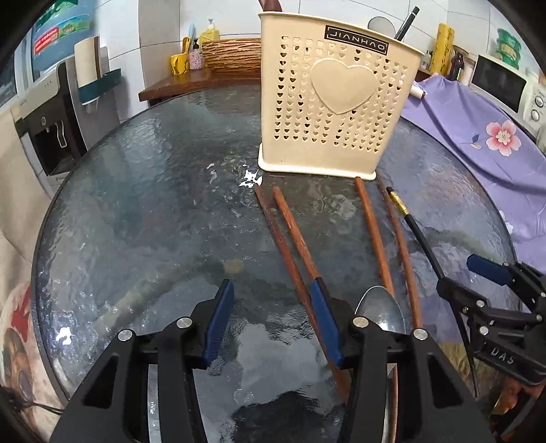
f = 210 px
Q: Report the depth value at the spot at 286,248. Give it in millimetres. Leave out the unit.
A: 150
Q: Estimate the camera's range to the spot at 202,341. Give it in millimetres. Leave out the unit.
A: 70
Q: Kindly provide the distance between the spot at 434,309 and the spot at 286,248. Give it in millimetres. Leave out the unit.
A: 135
Q: Checking: how far is the spot at 424,92 from my camera right now, in millimetres? Leave out the unit.
A: 455
